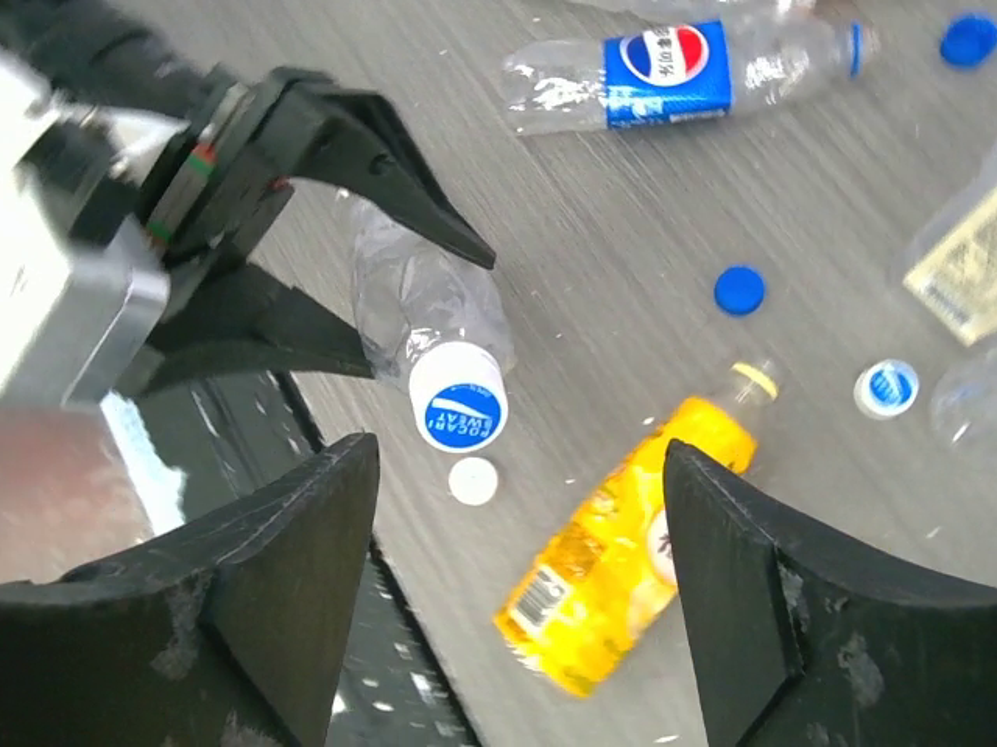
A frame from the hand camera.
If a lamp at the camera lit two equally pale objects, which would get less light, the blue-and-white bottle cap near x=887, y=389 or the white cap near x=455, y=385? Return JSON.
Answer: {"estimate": "the blue-and-white bottle cap"}
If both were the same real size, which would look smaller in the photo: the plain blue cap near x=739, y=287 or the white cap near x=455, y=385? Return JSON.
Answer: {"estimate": "the plain blue cap"}
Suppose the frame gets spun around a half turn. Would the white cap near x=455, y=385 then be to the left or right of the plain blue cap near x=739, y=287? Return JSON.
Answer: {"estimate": "right"}
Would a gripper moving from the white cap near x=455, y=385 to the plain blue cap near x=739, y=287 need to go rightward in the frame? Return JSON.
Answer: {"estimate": "yes"}
